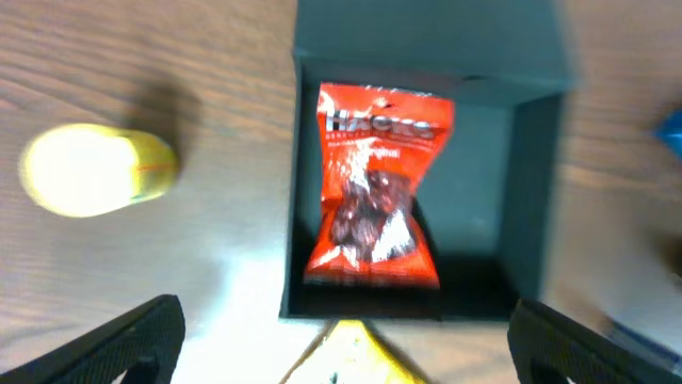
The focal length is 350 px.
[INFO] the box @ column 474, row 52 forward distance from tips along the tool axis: 0.184 m.
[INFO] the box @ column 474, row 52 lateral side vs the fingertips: Right.
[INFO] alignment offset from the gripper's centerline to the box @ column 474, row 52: 0.090 m to the right, 0.054 m up.
